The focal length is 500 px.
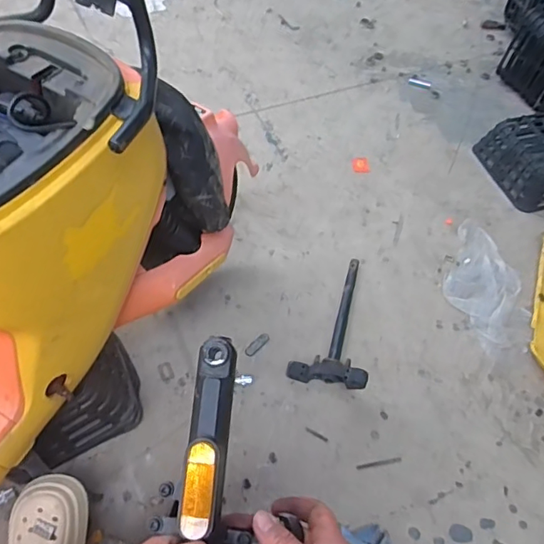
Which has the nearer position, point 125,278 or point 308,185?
point 125,278

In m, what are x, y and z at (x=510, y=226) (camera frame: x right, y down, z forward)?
(0.665, -0.124, 1.404)

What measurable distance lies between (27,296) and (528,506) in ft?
3.150

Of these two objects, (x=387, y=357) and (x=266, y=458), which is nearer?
(x=266, y=458)

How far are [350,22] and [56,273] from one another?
191.3cm

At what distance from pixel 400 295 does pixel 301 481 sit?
0.520 m

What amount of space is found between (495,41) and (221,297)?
5.549 feet

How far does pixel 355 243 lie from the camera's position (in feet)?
4.426

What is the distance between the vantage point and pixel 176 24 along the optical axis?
78.27 inches

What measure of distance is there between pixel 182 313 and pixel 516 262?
2.863ft

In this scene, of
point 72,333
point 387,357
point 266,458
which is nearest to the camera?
point 72,333

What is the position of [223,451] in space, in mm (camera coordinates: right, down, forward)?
(-41, 149, 410)

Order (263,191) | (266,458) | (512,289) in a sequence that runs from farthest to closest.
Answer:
1. (263,191)
2. (512,289)
3. (266,458)

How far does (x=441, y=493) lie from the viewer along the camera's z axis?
95.7cm

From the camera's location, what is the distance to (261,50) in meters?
1.928

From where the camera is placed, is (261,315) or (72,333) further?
(261,315)

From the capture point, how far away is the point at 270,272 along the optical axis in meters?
1.282

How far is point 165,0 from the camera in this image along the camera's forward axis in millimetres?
2105

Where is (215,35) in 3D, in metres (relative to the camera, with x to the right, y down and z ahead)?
(-0.220, -0.910, 1.966)

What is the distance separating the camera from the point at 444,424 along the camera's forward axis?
104.1cm

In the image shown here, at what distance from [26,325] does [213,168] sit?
1.141ft

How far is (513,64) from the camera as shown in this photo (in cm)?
178.0

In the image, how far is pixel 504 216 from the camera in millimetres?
1435
